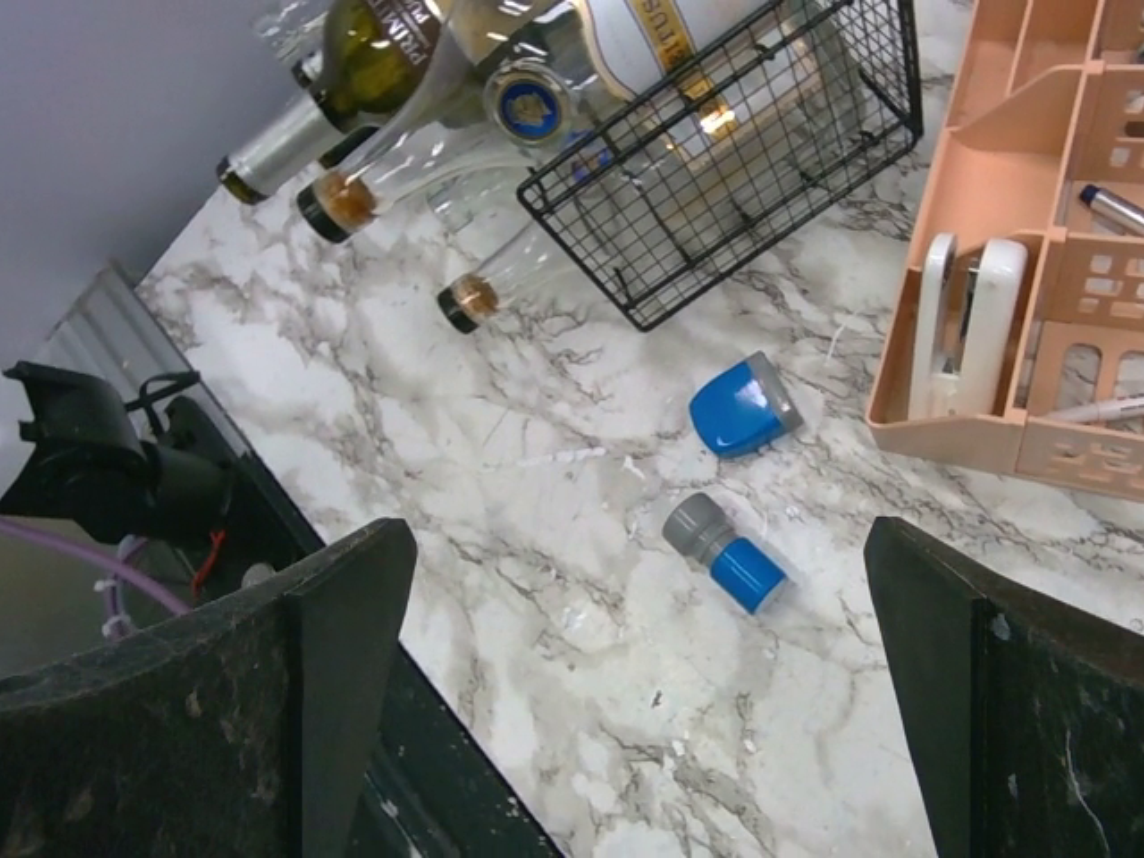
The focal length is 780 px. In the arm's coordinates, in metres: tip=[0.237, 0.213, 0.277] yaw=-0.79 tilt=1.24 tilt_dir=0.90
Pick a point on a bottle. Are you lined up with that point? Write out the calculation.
Bottle: at (331, 108)
Where the gripper would land, going straight down: (842, 639)
Offset right in the picture ≈ -0.218 m
Offset up in the picture ≈ 0.265 m
Picture right, in the arm's axes = (cos(yaw), sin(yaw)) = (cos(-0.79), sin(-0.79)) = (0.704, -0.710)
Picture up, in the arm's axes = (-sin(yaw), cos(yaw)) = (0.710, 0.704)
Move = offset right × picture right + offset up × picture up = -0.218 × (0.704, -0.710) + 0.265 × (0.710, 0.704) = (0.035, 0.341) m
New position = tip + move = (0.237, 0.213) + (0.035, 0.341) = (0.272, 0.554) m
Distance to move = √(0.035² + 0.341²) = 0.343 m
Lined up (within 0.02 m)? 0.343 ≥ 0.02, so no
